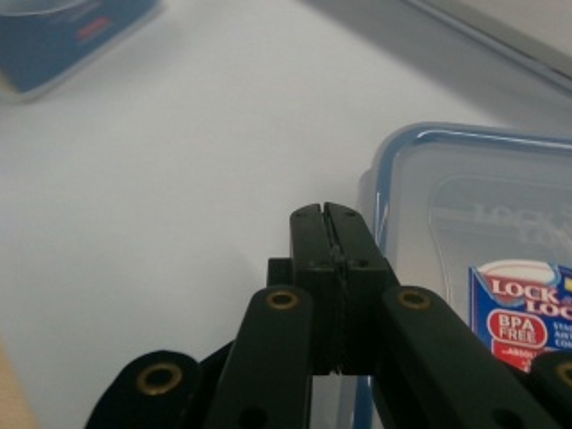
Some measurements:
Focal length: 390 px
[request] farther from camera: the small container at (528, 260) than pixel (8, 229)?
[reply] No
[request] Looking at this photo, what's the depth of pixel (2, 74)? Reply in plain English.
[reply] The z-distance from the camera to pixel (2, 74) is 19.6 cm.
